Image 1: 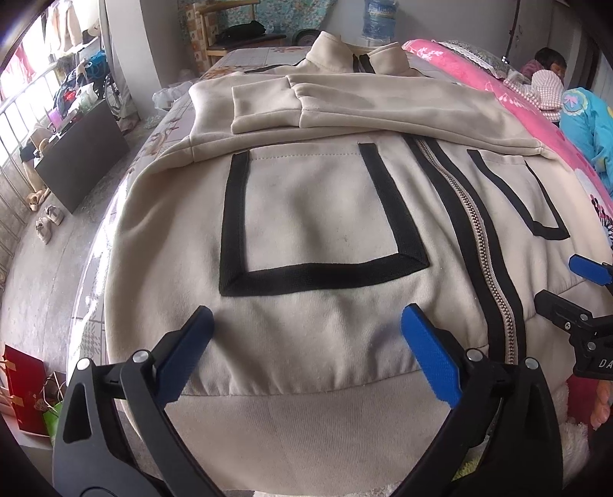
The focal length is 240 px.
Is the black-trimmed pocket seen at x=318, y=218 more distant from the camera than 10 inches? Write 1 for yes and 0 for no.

0

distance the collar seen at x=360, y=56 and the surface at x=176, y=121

12.3 inches

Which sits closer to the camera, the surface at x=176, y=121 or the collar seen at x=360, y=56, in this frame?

the surface at x=176, y=121

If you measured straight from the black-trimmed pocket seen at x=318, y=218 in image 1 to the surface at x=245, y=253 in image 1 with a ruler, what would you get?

1.9 inches

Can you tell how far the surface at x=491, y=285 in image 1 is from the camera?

4.5 inches

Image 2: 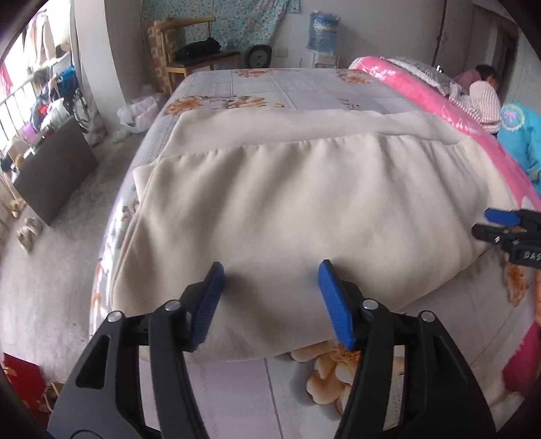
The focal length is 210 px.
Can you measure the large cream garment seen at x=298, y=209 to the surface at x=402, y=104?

17.4 inches

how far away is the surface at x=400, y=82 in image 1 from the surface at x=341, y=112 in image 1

6.7 inches

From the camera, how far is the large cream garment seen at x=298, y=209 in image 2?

5.6 inches

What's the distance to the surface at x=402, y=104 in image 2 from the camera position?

14.2 inches

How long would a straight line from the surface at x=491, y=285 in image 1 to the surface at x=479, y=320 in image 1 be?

1.2 inches

